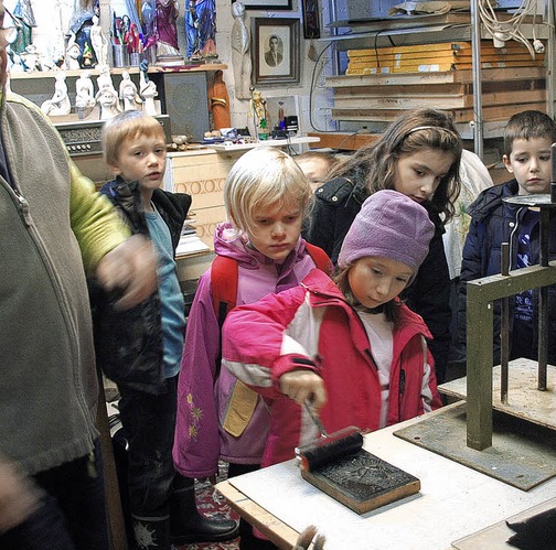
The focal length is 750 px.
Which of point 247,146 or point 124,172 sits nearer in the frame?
point 124,172

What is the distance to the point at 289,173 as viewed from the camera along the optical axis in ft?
6.15

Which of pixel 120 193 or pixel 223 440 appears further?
pixel 120 193

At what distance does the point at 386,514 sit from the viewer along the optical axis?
1.17 metres

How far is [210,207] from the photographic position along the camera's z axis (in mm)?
4520

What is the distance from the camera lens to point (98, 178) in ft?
13.5

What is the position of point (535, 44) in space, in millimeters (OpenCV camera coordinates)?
(1519, -1361, 4466)

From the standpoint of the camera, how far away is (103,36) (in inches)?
171

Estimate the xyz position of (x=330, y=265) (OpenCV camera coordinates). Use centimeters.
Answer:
(14, -3, 201)

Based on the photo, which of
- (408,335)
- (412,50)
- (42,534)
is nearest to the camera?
(42,534)

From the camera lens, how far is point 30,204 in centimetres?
123

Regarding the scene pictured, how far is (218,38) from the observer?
16.6 feet

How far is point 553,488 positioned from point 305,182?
97 centimetres

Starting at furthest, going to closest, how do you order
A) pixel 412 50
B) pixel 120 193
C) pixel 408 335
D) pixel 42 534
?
pixel 412 50 → pixel 120 193 → pixel 408 335 → pixel 42 534

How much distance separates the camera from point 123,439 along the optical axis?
2.48 meters

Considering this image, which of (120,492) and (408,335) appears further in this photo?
(120,492)

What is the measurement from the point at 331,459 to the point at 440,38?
134 inches

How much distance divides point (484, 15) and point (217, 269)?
2937 millimetres

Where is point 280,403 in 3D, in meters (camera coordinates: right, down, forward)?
(0.01, 0.27, 1.55)

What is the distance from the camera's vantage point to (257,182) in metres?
1.83

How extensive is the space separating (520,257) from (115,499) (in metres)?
1.52

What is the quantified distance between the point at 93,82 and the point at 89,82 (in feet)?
0.64

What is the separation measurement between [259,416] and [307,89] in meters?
4.18
